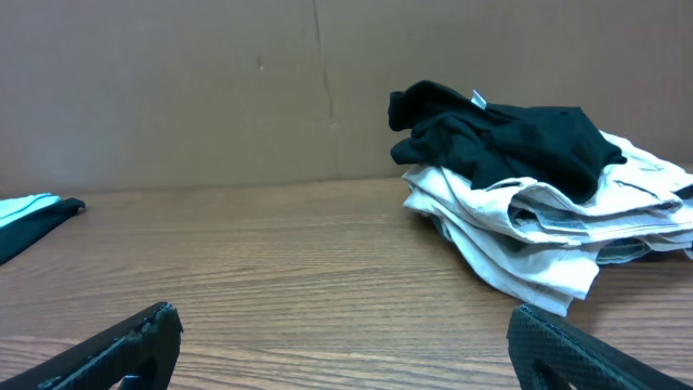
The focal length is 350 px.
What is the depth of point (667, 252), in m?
0.367
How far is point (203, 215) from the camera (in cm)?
59.1
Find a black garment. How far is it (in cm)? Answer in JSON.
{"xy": [499, 142], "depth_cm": 33.8}
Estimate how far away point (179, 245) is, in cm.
51.1
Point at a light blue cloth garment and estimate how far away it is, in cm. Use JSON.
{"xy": [17, 207], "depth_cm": 68.2}
